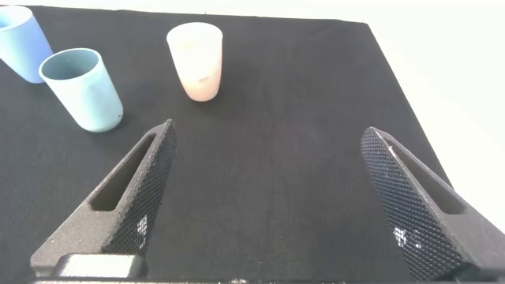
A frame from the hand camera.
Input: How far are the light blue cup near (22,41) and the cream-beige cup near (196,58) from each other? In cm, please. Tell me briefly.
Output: Approximately 27.5 cm.
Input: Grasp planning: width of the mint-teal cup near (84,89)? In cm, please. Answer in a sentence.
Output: My estimate is 7.1 cm.
